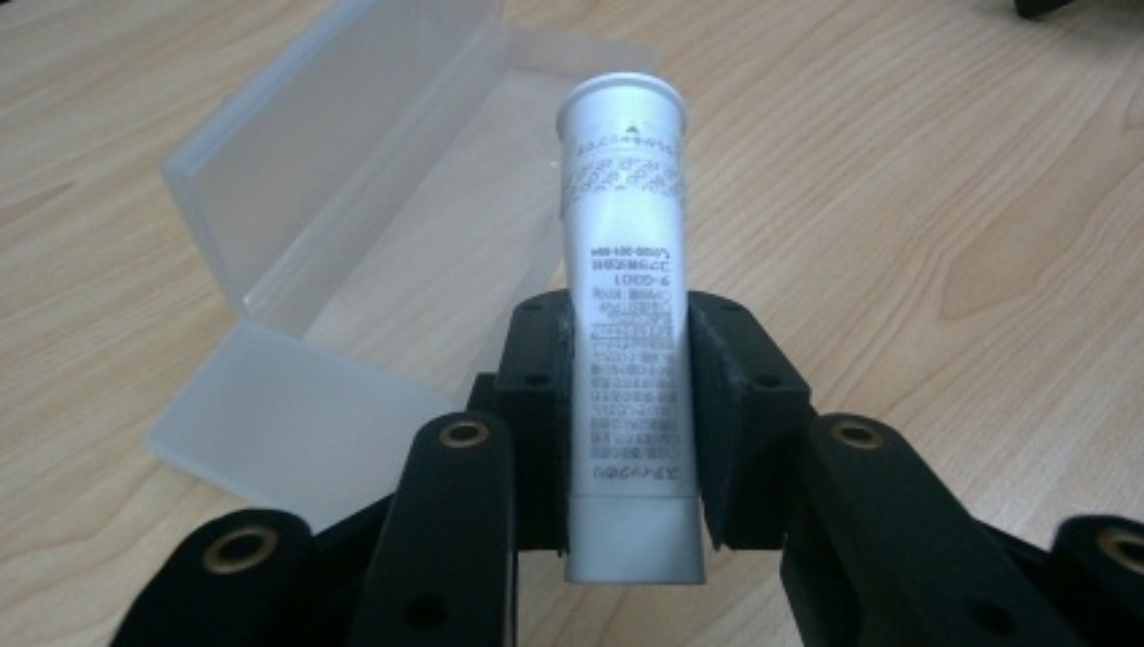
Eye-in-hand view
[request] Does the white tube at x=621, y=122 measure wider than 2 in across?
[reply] nope
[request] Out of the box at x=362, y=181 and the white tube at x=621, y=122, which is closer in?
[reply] The white tube sits closer.
